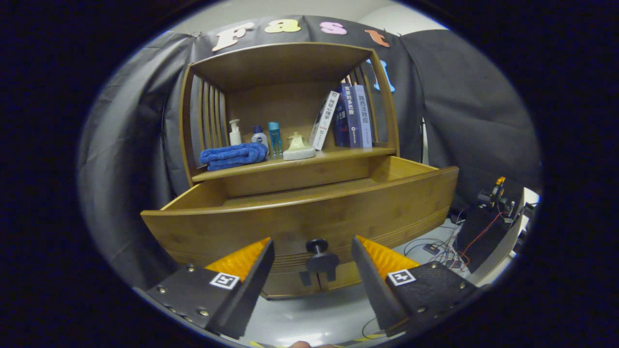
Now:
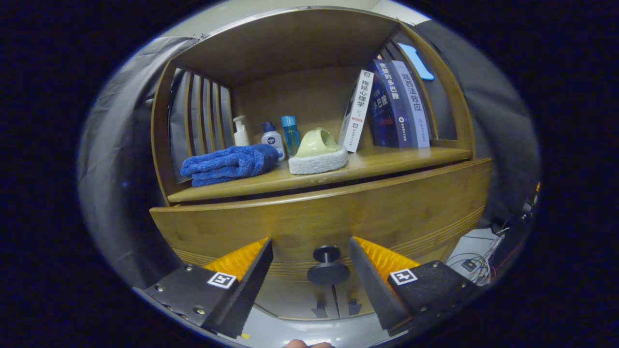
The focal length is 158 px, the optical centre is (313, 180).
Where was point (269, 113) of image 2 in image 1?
[255, 116]
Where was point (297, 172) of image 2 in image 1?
[289, 159]
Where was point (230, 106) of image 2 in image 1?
[225, 109]
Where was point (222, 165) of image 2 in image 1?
[237, 155]
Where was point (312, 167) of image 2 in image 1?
[297, 156]
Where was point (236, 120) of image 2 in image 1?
[232, 122]
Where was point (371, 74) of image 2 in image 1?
[337, 94]
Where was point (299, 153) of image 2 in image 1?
[290, 149]
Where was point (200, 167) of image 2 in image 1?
[220, 156]
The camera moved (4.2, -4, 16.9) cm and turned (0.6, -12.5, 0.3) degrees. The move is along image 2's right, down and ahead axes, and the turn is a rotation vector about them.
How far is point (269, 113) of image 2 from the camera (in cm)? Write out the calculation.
Match in image 1: (255, 116)
Lens distortion: too large to triangulate
Depth ~ 49.8 cm
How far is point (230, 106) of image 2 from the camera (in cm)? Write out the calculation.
Match in image 1: (225, 109)
Lens distortion: too large to triangulate
Depth ~ 46.7 cm
